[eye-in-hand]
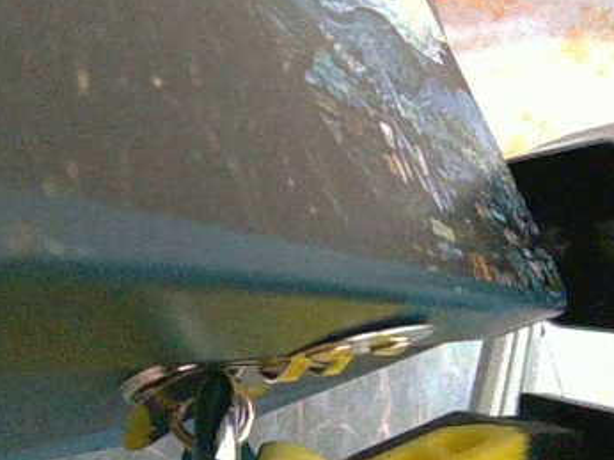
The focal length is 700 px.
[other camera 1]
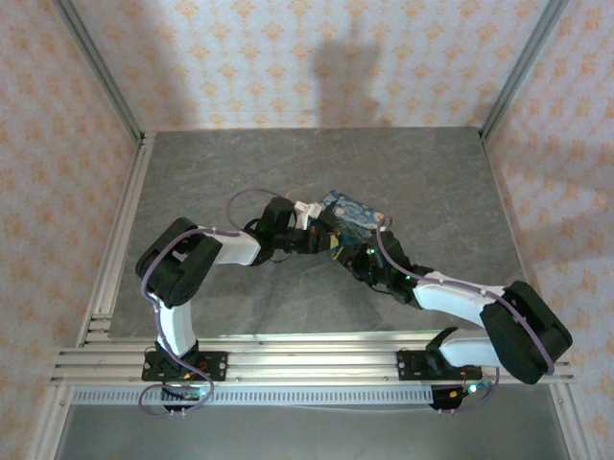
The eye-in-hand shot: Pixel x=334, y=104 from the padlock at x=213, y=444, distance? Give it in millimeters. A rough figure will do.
45 millimeters.
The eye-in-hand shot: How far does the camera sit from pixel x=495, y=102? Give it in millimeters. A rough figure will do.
616 millimeters.
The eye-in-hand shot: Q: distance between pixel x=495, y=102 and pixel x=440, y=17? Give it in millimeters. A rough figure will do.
87 millimeters.
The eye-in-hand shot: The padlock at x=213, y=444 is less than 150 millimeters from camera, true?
Yes.
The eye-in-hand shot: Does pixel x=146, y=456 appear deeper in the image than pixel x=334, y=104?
Yes.
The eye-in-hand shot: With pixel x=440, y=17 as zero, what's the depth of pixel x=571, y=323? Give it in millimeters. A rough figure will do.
-414 millimeters.
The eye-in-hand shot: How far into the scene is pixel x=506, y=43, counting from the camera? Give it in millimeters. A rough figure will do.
593 millimeters.
